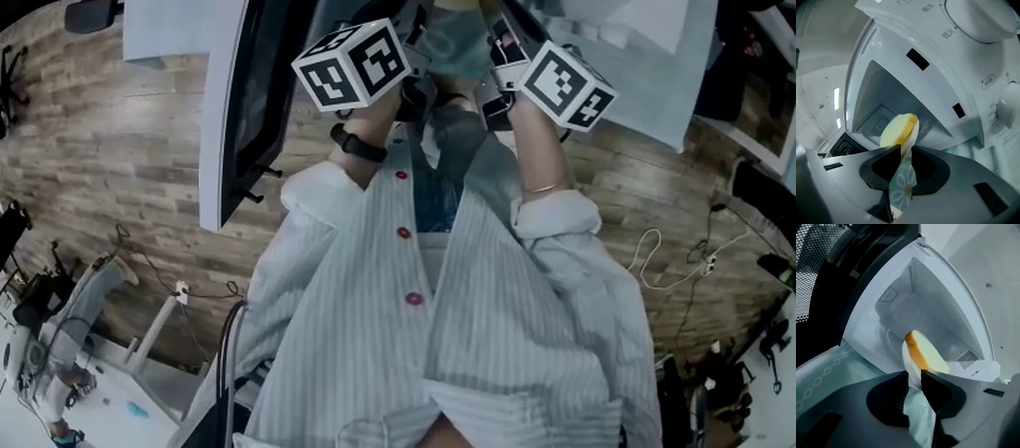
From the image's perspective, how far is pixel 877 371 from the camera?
0.543 ft

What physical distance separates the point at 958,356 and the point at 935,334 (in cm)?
19.9

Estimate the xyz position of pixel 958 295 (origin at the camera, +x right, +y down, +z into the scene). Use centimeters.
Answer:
(7.5, -6.1, 8.4)

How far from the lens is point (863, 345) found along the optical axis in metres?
0.144

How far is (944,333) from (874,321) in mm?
358

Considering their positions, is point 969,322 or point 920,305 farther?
point 920,305

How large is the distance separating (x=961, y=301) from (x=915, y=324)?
0.983ft

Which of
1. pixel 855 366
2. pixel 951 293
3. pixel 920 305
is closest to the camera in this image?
pixel 951 293

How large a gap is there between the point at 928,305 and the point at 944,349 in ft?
0.745

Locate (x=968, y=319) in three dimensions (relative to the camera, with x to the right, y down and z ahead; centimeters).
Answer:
(10.2, -2.8, 9.6)

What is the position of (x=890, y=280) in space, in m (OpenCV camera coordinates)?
(-0.030, -0.088, 0.098)

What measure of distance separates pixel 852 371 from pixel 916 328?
33.5 centimetres

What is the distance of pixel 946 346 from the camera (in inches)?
11.88

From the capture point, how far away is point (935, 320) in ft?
1.196

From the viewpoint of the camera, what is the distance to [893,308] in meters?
0.332

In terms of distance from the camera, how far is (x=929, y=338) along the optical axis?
410 mm

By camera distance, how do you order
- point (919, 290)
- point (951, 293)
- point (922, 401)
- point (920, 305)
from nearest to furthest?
point (951, 293) → point (922, 401) → point (919, 290) → point (920, 305)

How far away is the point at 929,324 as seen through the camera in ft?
1.244

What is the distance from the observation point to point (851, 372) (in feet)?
0.385

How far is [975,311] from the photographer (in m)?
0.088

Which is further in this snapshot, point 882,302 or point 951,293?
point 882,302

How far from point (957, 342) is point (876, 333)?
0.996ft

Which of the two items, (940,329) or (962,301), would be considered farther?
(940,329)
